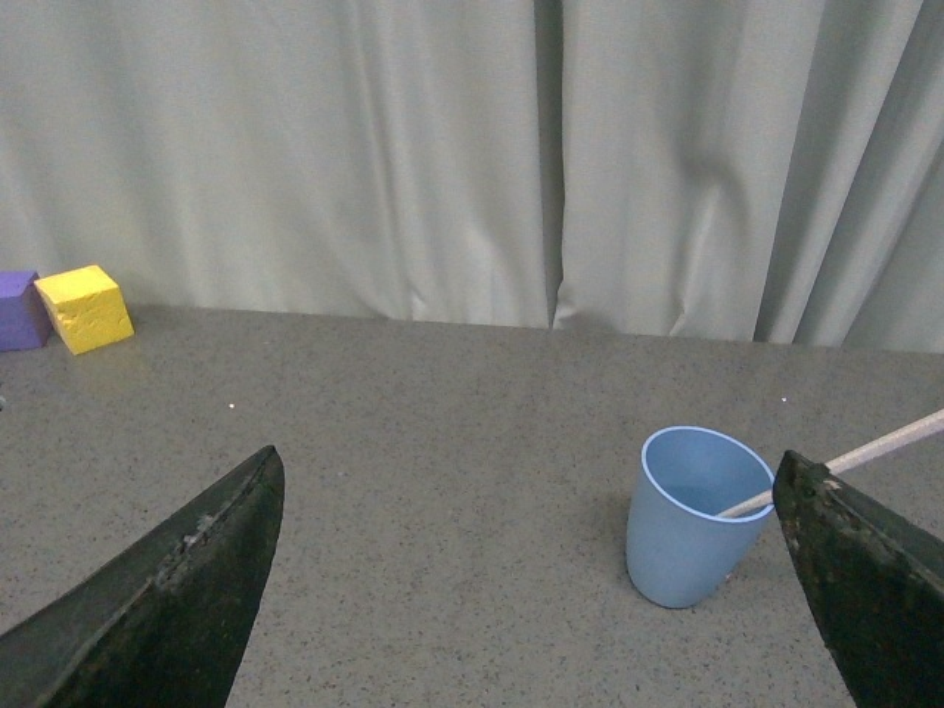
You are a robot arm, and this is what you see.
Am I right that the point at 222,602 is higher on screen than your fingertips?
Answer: No.
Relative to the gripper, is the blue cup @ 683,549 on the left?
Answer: No.
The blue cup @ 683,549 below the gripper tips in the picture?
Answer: Yes.
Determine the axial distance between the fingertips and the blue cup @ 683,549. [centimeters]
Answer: ~16.1 centimeters.
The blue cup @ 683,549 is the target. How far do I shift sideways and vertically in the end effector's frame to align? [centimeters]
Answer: 11.3 centimeters to the right, 19.6 centimeters down.
